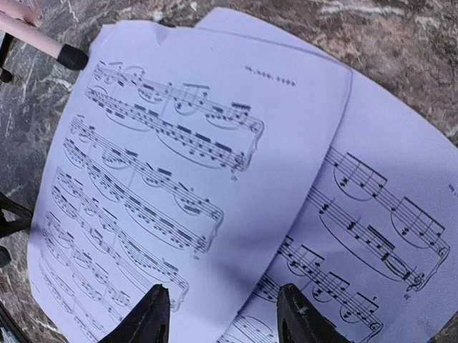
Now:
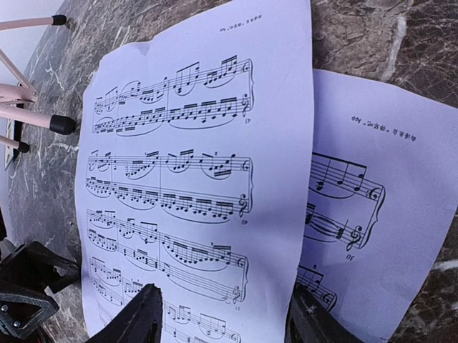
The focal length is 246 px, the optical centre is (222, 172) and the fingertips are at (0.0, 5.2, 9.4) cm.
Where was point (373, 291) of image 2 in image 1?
[410, 326]
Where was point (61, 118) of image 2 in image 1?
[74, 50]
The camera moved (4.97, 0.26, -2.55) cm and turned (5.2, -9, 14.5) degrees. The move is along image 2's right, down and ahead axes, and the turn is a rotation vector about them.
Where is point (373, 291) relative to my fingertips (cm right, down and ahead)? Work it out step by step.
Same point in image 1: (410, 326)
Lens distortion: too large to triangulate
Depth by eye: about 7.6 cm
Right of the camera: about 5.9 cm
Down from the camera: about 4.7 cm
Offset = (right, down, depth) - fingertips = (5.9, 4.7, 7.6) - (0.0, 5.2, 9.4) = (5.9, -0.5, -1.8) cm
Is that point where the fingertips would close? no
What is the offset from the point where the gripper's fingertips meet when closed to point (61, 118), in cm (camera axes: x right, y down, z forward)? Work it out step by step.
Same point in image 1: (74, 50)
Lens distortion: large, but it mostly cancels out here
With the camera's turn undone = (74, 50) rotated by (-5.2, 9, -14.5) degrees = (106, 116)
Shift in x = 106 - 61 = 45 px
Pixels from centre = 106 - 222 = -116 px
Depth = (focal length * move right - pixels from centre * move ahead) / shift = (246 * 4.97 - (-116) * (-2.55)) / 45 = (1222.62 - 295.8) / 45 = 926.82 / 45 = 20.6 cm
Right of the camera: about -16.1 cm
Down from the camera: about -5.4 cm
Offset = (right, down, depth) - fingertips = (-16.1, -5.4, 20.6) - (0.0, 5.2, 9.4) = (-16.1, -10.6, 11.2) cm
Is that point where the fingertips would close? no
